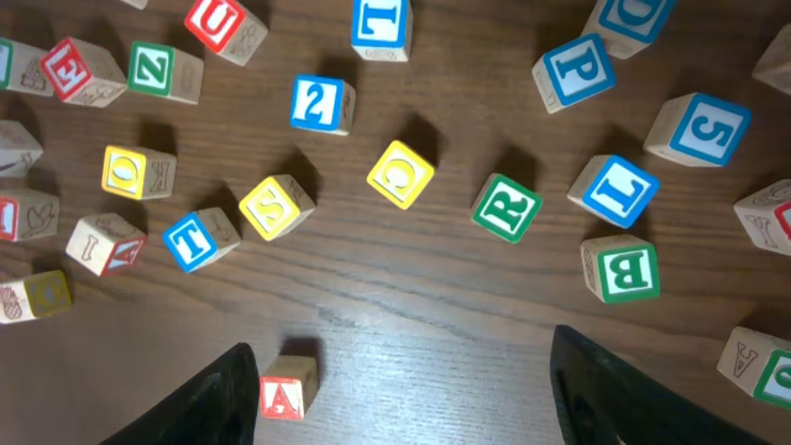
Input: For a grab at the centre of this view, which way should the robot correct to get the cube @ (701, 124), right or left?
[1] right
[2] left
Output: 1
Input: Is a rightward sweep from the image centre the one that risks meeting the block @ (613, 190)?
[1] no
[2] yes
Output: 2
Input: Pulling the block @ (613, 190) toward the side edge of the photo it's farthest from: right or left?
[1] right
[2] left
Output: 2
